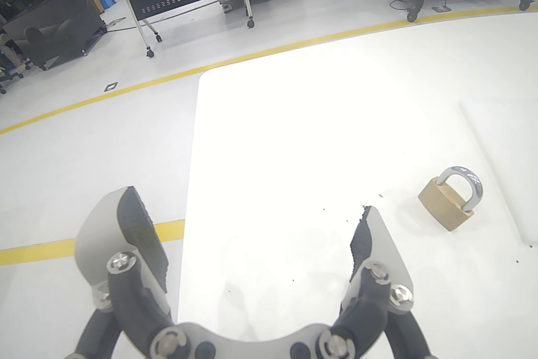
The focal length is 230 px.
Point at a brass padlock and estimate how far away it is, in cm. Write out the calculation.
Location: (444, 204)
Edges: (436, 177), (473, 214)
Apparent span = √((473 - 436)² + (214 - 177)²) = 52 px
Actual span ≈ 4.7 cm
Depth = focal length · actual span / apparent span = 230 · 4.7 / 52 = 20.8 cm
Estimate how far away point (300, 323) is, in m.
0.195
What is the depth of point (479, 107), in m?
0.282
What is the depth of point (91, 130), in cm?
176.7
